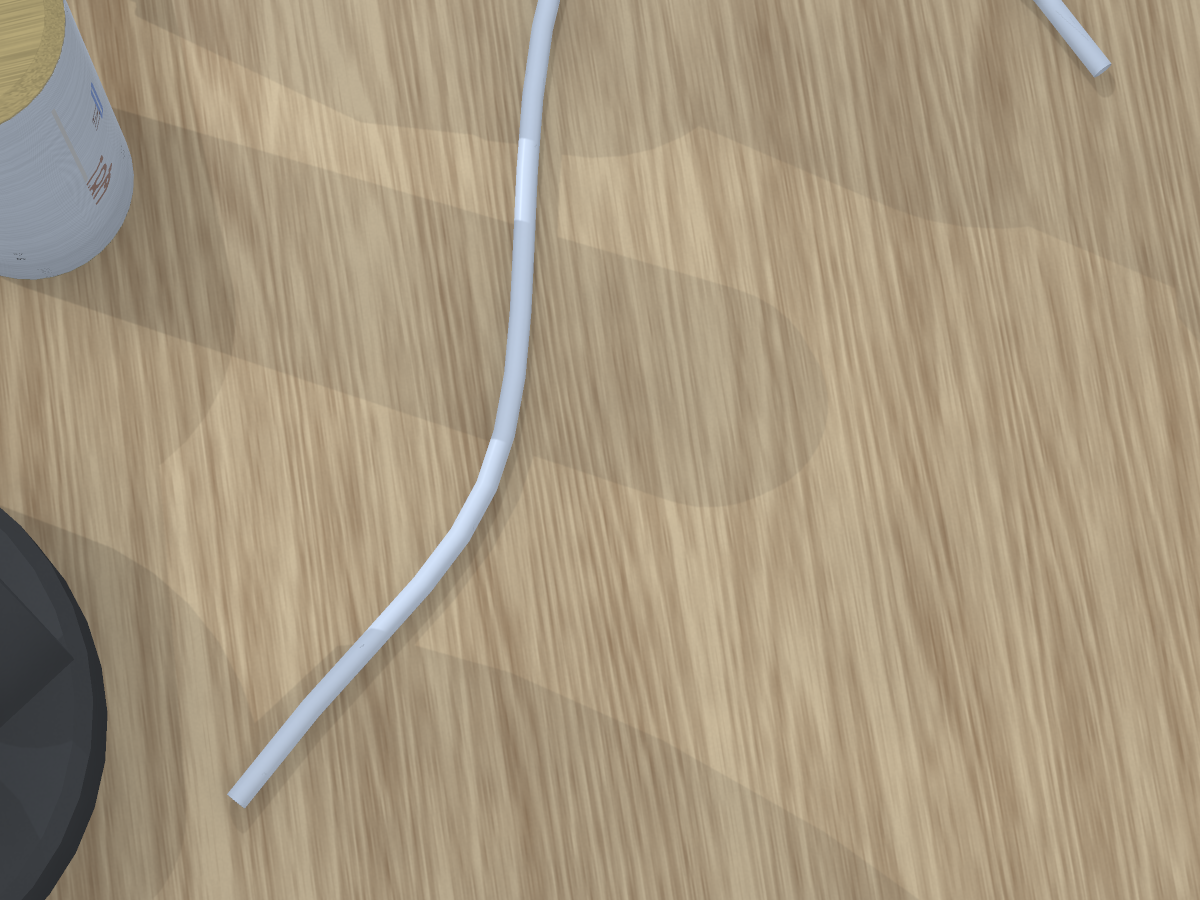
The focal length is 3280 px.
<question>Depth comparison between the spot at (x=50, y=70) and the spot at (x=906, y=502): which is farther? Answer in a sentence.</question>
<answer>Between the spot at (x=50, y=70) and the spot at (x=906, y=502), the object deeper in the scene is the spot at (x=906, y=502).</answer>
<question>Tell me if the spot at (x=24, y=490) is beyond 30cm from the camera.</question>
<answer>Yes.</answer>
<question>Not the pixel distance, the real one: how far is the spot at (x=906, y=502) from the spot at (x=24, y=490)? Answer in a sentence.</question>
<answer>The estimated distance from the spot at (x=24, y=490) to the spot at (x=906, y=502) is 22.8cm.</answer>
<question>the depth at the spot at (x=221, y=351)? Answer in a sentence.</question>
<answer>Seen from the camera, the spot at (x=221, y=351) lies at a depth of 85.6cm.</answer>
